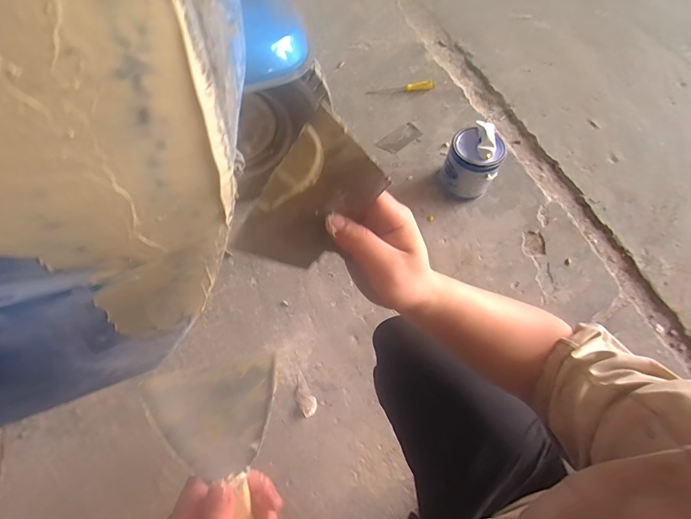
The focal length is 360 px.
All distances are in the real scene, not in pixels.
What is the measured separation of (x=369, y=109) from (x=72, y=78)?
1.264 meters

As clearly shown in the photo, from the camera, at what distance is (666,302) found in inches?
40.66

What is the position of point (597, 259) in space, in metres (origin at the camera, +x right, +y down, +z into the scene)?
(0.764, -0.001, 1.101)

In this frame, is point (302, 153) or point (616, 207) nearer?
point (302, 153)

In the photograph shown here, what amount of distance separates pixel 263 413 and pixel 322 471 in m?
0.666

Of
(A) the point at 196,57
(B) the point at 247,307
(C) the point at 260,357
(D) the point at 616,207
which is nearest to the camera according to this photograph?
(A) the point at 196,57

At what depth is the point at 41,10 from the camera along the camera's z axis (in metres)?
0.141

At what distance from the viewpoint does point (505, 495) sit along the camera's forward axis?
490mm

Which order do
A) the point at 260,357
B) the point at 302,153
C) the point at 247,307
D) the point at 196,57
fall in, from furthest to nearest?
the point at 247,307 → the point at 260,357 → the point at 302,153 → the point at 196,57

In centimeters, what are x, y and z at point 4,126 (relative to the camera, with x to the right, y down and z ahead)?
(-15.4, -6.0, 16.4)

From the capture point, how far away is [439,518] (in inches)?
20.72

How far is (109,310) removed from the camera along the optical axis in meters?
0.332

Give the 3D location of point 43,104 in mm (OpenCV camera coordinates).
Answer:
(-138, -71, 166)

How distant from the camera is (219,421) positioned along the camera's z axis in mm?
281

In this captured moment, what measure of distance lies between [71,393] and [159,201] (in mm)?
357

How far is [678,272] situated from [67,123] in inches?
55.35

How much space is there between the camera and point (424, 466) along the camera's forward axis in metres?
0.552

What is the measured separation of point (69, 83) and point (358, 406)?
0.874 m

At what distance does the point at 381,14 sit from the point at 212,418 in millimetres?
1770

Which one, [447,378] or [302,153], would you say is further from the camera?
[447,378]

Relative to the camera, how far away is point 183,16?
0.174 meters

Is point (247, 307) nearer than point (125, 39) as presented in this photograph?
No

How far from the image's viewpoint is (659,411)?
0.277m
